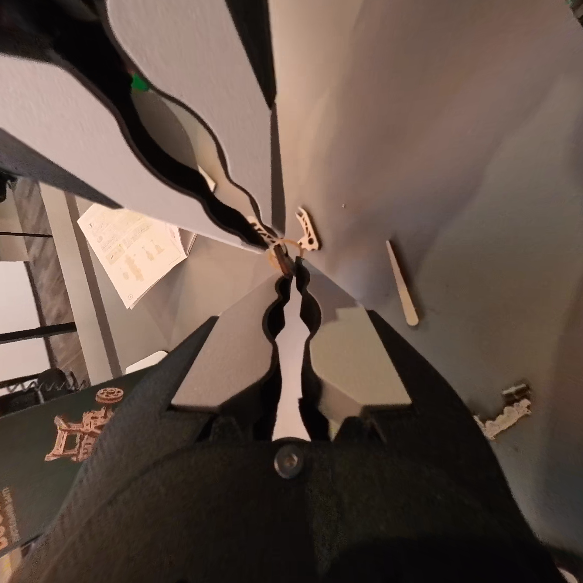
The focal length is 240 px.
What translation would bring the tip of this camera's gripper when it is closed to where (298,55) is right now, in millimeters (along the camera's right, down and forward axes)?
(5, -151, 21)

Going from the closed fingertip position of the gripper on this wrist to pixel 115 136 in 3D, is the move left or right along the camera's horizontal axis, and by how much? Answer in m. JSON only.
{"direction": "left", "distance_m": 0.049}

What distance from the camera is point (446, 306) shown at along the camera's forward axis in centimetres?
13.8

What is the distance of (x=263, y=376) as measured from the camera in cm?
7.1

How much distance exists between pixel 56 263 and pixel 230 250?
3.85 metres

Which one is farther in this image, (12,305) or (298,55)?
(12,305)

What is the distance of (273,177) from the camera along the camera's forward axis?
0.298 feet

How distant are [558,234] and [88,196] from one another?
0.19 metres

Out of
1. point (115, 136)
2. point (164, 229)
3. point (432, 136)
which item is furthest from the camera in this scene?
point (164, 229)

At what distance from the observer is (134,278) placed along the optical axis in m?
0.28

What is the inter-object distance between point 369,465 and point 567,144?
0.507ft

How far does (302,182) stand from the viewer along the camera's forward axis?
182 millimetres

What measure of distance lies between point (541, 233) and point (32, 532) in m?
0.38

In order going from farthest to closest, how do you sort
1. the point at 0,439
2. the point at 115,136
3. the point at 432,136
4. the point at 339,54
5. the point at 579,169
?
the point at 0,439 > the point at 339,54 > the point at 432,136 > the point at 579,169 > the point at 115,136

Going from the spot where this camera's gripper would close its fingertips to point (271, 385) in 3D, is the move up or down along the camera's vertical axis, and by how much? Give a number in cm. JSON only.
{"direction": "down", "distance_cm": 4.3}

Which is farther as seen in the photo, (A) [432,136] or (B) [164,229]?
(B) [164,229]

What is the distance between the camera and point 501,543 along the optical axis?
4.0 cm

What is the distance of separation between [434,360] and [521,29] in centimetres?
16.3

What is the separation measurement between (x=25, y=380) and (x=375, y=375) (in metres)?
2.28

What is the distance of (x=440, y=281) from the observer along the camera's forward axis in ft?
0.46

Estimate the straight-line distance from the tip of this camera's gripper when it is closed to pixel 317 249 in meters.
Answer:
0.04

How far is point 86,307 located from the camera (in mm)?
484

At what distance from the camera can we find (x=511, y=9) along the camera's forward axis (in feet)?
0.36

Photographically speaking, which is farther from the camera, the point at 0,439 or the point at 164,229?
the point at 164,229

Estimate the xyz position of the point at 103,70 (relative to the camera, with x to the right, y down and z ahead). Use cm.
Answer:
(-5.0, -5.9, 6.5)

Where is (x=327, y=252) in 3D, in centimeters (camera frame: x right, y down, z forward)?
(2.6, -2.8, 17.7)

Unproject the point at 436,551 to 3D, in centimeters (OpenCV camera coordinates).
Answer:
(2.3, 4.1, 3.9)
